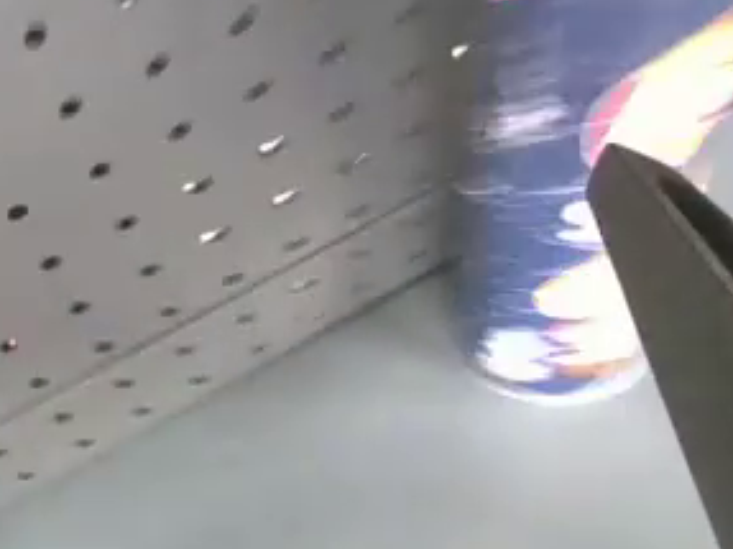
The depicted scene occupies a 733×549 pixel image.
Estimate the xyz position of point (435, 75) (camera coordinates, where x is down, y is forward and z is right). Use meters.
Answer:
(-0.063, 0.269, 0.021)

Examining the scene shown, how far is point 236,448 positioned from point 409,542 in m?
0.071

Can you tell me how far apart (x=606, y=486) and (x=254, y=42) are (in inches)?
7.77

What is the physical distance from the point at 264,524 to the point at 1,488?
9.9 centimetres

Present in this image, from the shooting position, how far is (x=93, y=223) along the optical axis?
0.761 feet

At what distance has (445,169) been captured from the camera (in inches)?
12.23

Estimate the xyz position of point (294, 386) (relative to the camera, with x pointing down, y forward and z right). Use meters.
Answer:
(0.044, 0.334, -0.029)

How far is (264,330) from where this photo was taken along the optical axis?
1.053ft

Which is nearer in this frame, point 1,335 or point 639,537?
point 1,335

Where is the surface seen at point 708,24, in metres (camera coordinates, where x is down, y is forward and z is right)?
(-0.051, 0.180, 0.067)

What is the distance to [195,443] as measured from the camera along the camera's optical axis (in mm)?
322

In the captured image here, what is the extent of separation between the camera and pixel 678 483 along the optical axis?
0.315m

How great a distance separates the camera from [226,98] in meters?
0.227

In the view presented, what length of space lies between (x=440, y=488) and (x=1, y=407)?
15.6cm

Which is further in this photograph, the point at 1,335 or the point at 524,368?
the point at 524,368

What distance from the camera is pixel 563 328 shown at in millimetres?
287

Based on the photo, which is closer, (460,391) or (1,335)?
(1,335)

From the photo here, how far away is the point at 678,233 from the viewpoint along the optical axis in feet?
0.371

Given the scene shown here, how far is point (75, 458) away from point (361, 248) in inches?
5.35

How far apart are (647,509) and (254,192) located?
6.72 inches

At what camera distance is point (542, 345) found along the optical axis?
0.977 ft
